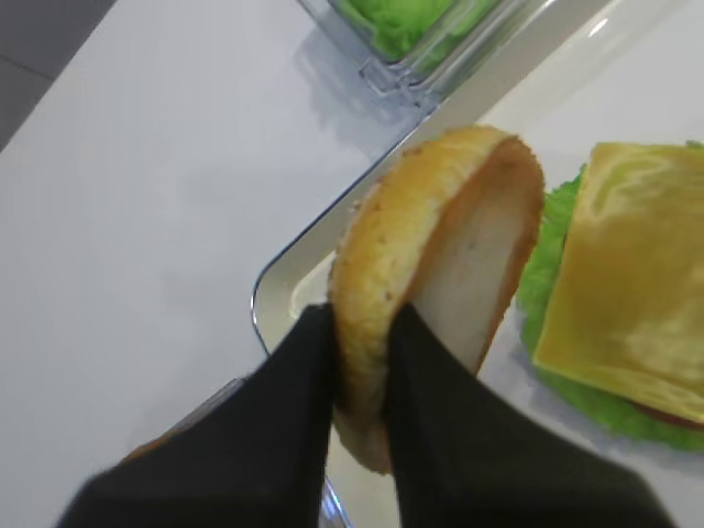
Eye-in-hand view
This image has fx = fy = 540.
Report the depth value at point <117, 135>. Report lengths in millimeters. About 474 mm.
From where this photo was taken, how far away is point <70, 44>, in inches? About 30.4 in.
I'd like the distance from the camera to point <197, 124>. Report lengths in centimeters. About 41.9 cm.
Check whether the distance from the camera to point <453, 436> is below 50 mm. No.
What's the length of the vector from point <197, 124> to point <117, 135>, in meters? About 0.101 m.
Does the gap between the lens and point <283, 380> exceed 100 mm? No.
